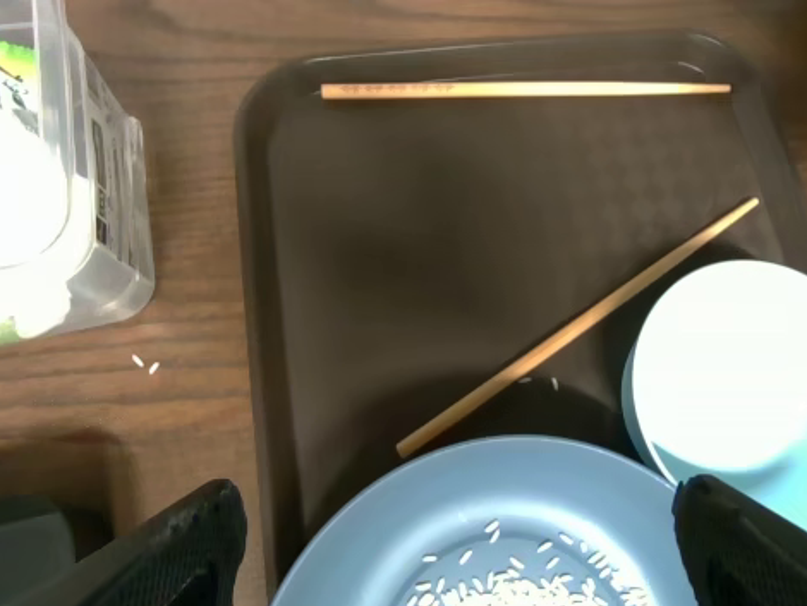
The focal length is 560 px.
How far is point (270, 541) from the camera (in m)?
0.246
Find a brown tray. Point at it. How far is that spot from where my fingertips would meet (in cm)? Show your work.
Where the fingertips would meet: at (456, 507), depth ≈ 9.5 cm
Brown tray: at (449, 217), depth ≈ 29.7 cm
Forward = object depth − fingertip depth = 29.7 − 9.5 = 20.2 cm
Right of the fingertips ≈ -0.6 cm
Down from the fingertips ≈ -8.3 cm
Distance = √(forward² + right² + down²) = √(20.2² + (-0.6)² + (-8.3)²) = 21.8 cm
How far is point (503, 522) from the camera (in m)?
0.251
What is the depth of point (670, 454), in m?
0.267
